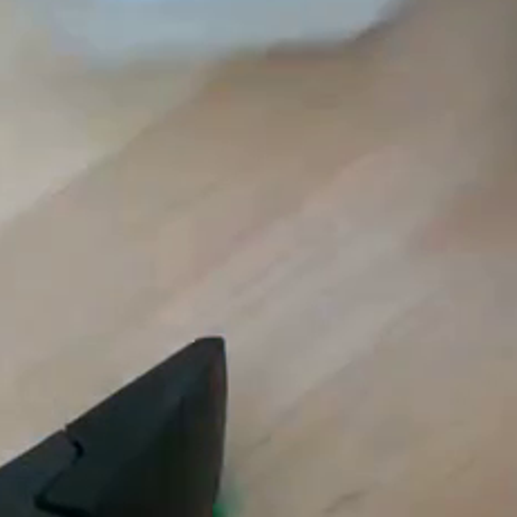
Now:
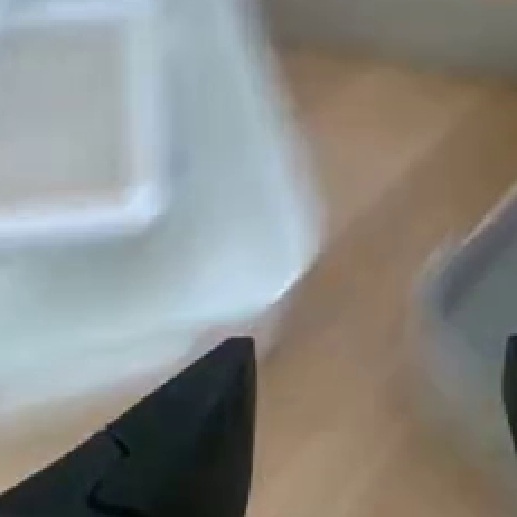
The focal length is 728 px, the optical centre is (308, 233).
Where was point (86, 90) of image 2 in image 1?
out of view
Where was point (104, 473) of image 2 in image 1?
on the gripper
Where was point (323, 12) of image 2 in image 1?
out of view
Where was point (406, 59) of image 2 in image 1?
out of view
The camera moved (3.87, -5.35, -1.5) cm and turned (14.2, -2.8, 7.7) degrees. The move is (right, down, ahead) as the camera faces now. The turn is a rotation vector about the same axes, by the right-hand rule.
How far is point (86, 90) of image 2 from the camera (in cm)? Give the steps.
In image 1: out of view, so can't triangulate
Depth by eye ≈ 24.1 cm
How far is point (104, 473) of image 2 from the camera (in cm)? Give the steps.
In image 1: it moves with the camera, so can't triangulate
Depth by eye ≈ 6.5 cm
